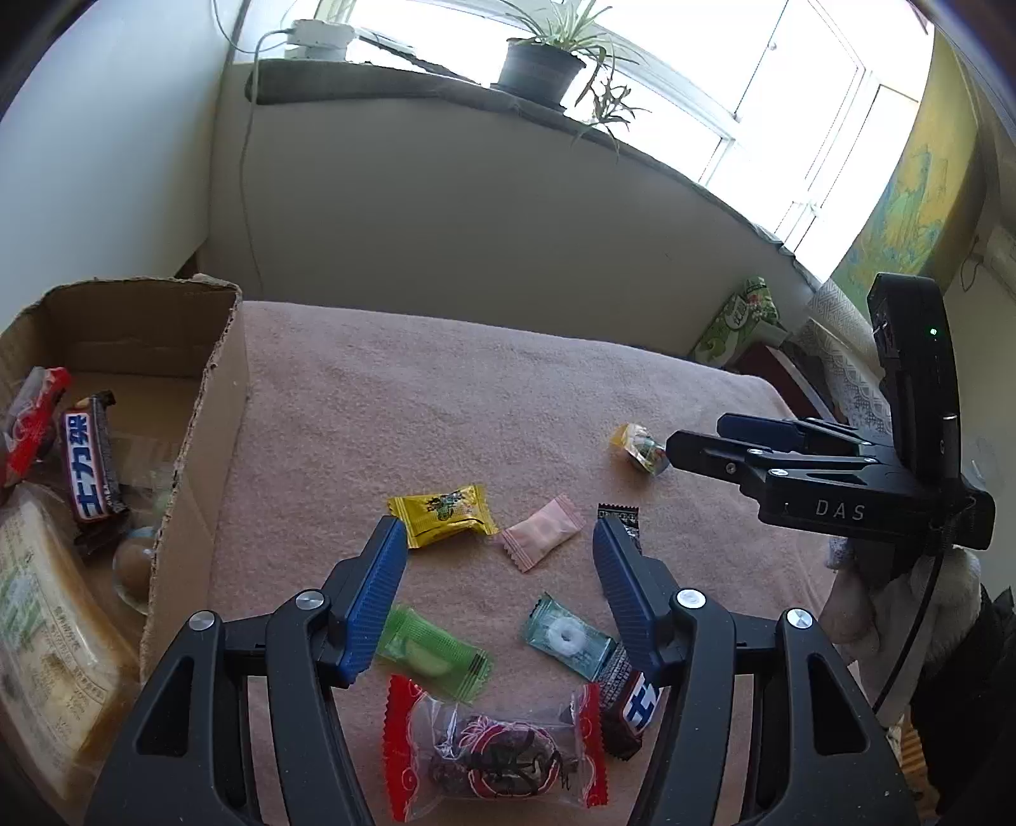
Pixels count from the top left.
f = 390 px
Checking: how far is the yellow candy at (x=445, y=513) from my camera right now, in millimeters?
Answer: 171 mm, roughly.
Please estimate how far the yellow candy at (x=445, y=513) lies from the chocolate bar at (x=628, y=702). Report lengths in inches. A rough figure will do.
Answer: Straight line: 5 in.
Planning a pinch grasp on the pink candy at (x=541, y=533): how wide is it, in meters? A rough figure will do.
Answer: Looks like 0.02 m.
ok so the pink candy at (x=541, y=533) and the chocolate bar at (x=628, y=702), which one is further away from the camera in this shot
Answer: The pink candy is farther.
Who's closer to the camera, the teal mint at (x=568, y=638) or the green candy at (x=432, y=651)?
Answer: The green candy, by the look of it.
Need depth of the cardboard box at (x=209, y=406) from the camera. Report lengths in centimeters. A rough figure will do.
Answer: I'd estimate 11 cm.
